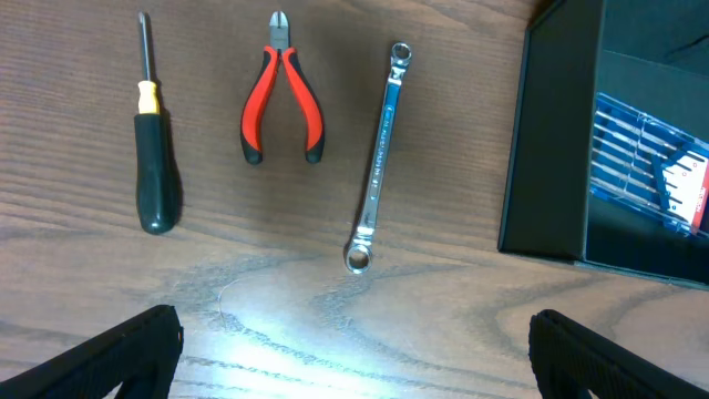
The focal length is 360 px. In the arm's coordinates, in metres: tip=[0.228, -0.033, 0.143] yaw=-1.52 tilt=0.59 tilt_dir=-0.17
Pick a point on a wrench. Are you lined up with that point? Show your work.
Wrench: pixel (358, 249)
Going straight down, the gripper lands at: (322, 274)
Gap right in the image ≈ 0.023 m
Gap up in the image ≈ 0.018 m
Image right, in the arm's axes = (cos(yaw), sin(yaw)) = (cos(-1.52), sin(-1.52)) = (0.051, -0.999)
Image up, in the arm's axes = (-sin(yaw), cos(yaw)) = (0.999, 0.051)
Move = gap right × image right + gap up × image up = 0.023 × (0.051, -0.999) + 0.018 × (0.999, 0.051) = (0.019, -0.022) m
Target = tip + move = (0.228, -0.033) + (0.019, -0.022) = (0.247, -0.055) m
Length of the move = √(0.019² + (-0.022)²) = 0.029 m
Lined up (within 0.02 m)? 0.029 ≥ 0.02, so no
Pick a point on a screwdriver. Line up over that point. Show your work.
Screwdriver: pixel (158, 184)
Going straight down, the gripper lands at: (322, 274)
Gap right in the image ≈ -0.103 m
Gap up in the image ≈ 0.056 m
Image right, in the arm's axes = (cos(yaw), sin(yaw)) = (cos(-1.52), sin(-1.52)) = (0.051, -0.999)
Image up, in the arm's axes = (-sin(yaw), cos(yaw)) = (0.999, 0.051)
Move = gap right × image right + gap up × image up = -0.103 × (0.051, -0.999) + 0.056 × (0.999, 0.051) = (0.051, 0.106) m
Target = tip + move = (0.228, -0.033) + (0.051, 0.106) = (0.279, 0.073) m
Length of the move = √(0.051² + 0.106²) = 0.118 m
Already lined up (within 0.02 m)? 0.118 ≥ 0.02, so no
